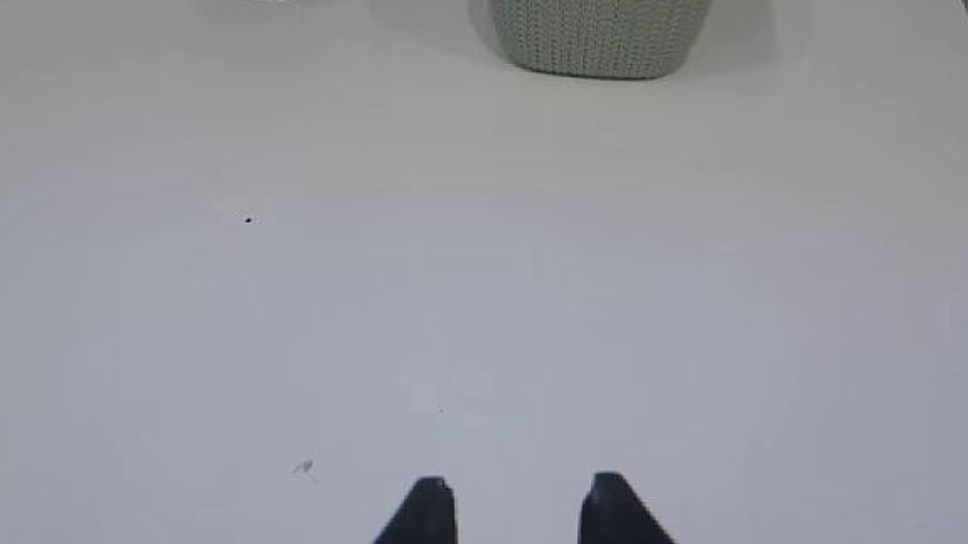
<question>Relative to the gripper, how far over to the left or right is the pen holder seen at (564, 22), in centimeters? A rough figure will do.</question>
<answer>4 centimeters right</answer>
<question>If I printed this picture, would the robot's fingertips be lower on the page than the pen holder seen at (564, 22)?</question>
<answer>yes</answer>
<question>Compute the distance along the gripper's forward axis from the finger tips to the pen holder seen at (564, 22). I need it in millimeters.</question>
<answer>about 440 millimeters</answer>
